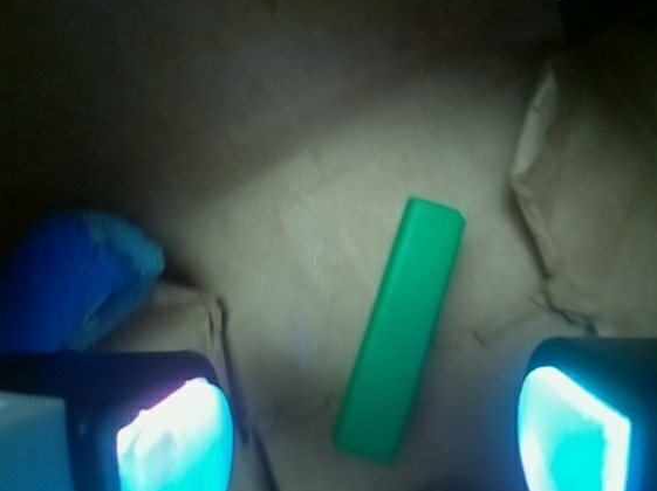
Question: Can the hand, opened 3 cm, get around the green block? Answer yes or no.
Answer: Yes.

Question: What is the length of the green block at its widest or tallest, whichever is longer in cm? Round it. Tell me briefly.
Answer: Looks like 6 cm.

Question: How far does the camera sit from the green block in cm? Round it. Tell me briefly.
Answer: It's 9 cm away.

